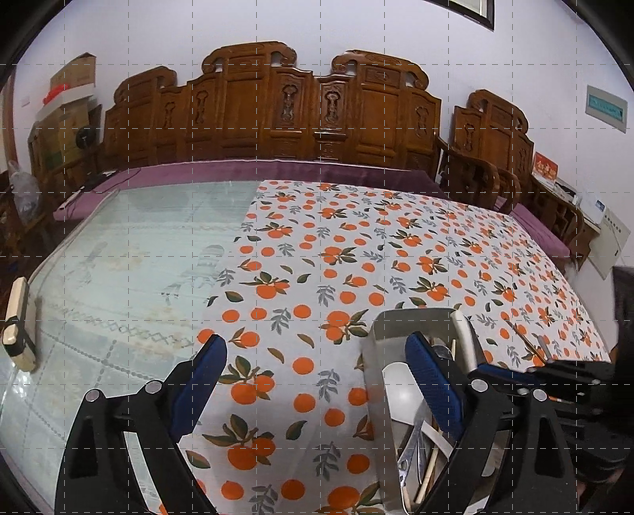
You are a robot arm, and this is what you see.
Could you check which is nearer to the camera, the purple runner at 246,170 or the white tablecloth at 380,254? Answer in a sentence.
Between the purple runner at 246,170 and the white tablecloth at 380,254, the one closer to the camera is the white tablecloth.

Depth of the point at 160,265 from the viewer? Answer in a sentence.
In camera coordinates, the point at 160,265 has a depth of 34.4 cm.

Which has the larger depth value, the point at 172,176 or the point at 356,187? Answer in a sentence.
Looking at the point at 172,176 and the point at 356,187, the one further back is the point at 172,176.

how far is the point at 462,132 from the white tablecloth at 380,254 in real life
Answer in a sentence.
The point at 462,132 lies at a distance from the white tablecloth at 380,254 of about 123.9 cm.

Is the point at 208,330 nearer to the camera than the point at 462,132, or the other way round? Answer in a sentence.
For the point at 462,132 versus the point at 208,330, closer to the camera is the point at 208,330.

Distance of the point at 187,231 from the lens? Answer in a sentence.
In camera coordinates, the point at 187,231 has a depth of 41.9 cm.

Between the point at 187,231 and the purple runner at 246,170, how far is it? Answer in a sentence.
The actual distance between the purple runner at 246,170 and the point at 187,231 is close to 65.3 cm.

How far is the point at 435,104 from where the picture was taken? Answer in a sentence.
From where the picture was taken, the point at 435,104 is about 98.5 cm away.

